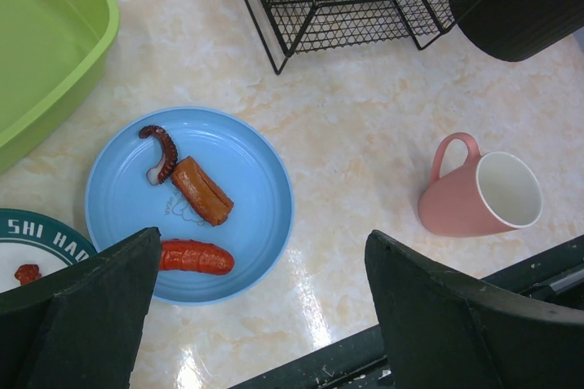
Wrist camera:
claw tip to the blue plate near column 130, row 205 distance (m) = 0.231
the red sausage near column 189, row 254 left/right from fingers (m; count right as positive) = -0.064
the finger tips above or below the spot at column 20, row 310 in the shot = above
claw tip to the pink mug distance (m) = 0.285
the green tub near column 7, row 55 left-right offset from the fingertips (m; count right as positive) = -0.259
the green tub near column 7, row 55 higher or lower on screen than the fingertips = higher
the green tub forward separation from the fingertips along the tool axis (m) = 0.257
